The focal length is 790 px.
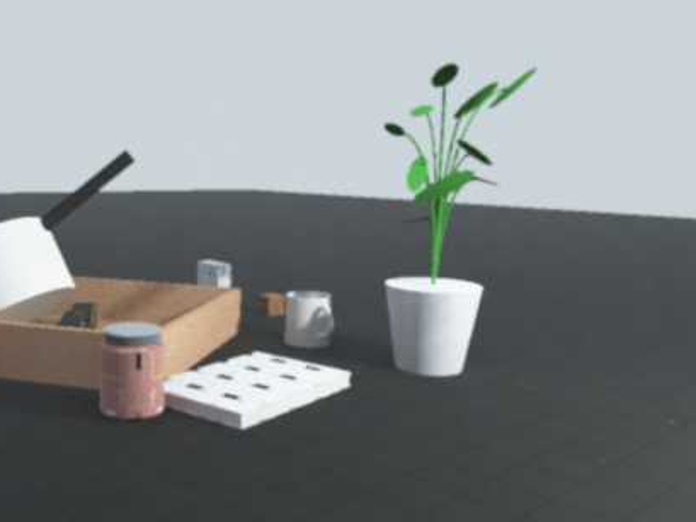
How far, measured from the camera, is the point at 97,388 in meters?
0.970

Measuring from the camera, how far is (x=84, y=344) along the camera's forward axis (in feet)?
3.169

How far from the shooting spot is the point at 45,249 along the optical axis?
1.107m

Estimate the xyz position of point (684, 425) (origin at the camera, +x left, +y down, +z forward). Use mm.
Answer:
(-388, 194, 987)

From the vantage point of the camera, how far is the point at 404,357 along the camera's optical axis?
3.777 feet

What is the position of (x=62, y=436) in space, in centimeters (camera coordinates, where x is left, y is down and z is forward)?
(30.2, 18.7, 79.9)

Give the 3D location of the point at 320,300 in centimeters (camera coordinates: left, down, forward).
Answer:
(4.4, 6.3, 126.1)

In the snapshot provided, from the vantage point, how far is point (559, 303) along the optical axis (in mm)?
1802

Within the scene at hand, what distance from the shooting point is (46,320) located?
1338 millimetres

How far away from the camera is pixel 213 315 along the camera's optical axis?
119.8 cm

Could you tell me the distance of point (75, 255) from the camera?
223.5 centimetres

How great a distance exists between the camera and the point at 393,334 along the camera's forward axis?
1.163m
